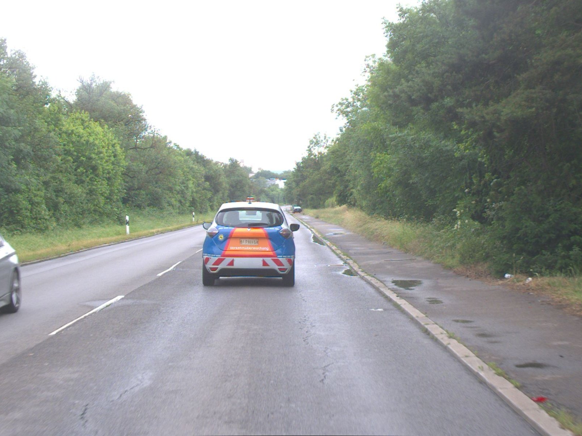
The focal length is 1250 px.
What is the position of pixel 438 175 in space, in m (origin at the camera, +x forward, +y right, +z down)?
(32.31, 3.83, -1.09)

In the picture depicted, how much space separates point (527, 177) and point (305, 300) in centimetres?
620

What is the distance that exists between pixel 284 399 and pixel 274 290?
12097mm

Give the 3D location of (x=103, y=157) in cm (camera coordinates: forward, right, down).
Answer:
(7286, -1099, -352)

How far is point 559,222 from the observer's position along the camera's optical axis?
68.3 feet

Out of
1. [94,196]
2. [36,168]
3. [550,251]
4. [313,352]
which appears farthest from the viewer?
[94,196]

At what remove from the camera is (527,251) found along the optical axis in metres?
21.9

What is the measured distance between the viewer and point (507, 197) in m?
23.4

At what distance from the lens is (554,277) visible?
2094cm

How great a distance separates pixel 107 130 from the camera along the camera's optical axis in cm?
7583

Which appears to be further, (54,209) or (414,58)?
(54,209)

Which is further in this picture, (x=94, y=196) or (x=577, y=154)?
(x=94, y=196)

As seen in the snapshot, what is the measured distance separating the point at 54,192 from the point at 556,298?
134 feet

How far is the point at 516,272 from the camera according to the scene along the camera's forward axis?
21.8 metres

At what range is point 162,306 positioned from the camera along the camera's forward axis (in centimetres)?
1829

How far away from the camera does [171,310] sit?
1767cm

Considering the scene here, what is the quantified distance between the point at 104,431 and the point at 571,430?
3071mm

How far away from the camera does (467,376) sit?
10.9 metres

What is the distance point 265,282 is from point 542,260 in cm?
479

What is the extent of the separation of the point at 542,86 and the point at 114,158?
174 ft

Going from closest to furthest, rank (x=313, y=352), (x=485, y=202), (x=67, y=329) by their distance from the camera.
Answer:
(x=313, y=352) < (x=67, y=329) < (x=485, y=202)

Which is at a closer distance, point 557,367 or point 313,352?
point 557,367

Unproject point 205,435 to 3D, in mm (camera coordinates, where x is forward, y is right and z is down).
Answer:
(8079, -555, 1399)
